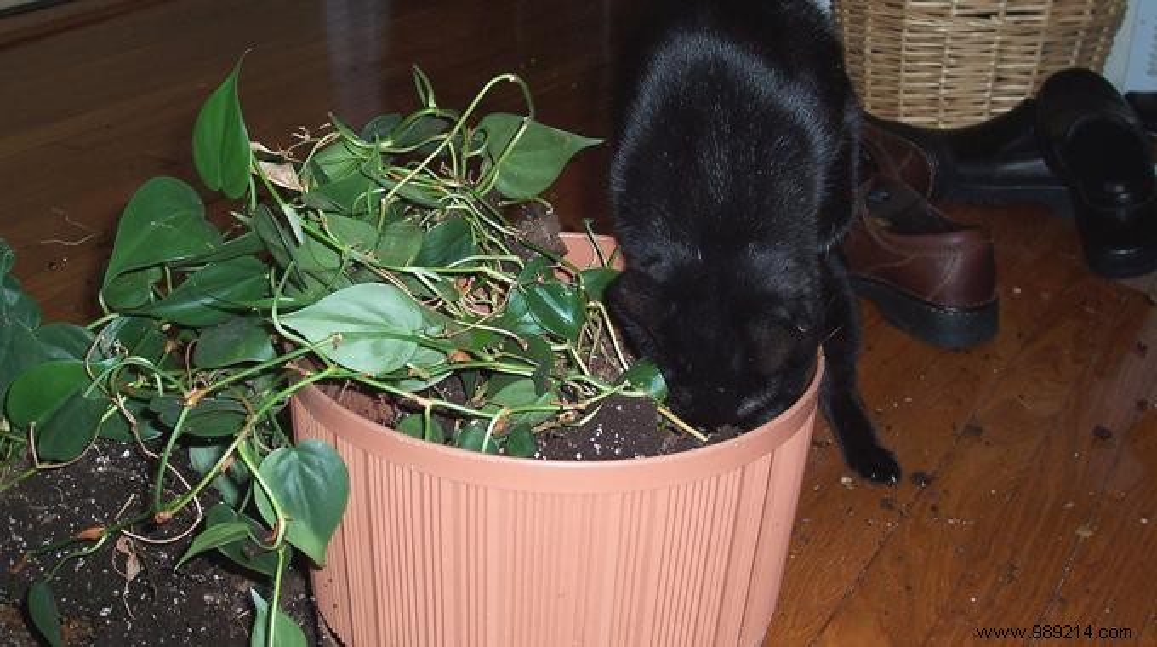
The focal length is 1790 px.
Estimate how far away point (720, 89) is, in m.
1.240
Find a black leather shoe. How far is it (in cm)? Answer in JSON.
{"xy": [974, 160], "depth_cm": 184.8}
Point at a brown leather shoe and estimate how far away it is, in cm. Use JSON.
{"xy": [919, 261], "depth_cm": 159.3}
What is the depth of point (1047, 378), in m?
1.538
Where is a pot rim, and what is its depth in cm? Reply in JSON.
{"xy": [560, 467], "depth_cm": 91.2}
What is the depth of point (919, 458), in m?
1.423
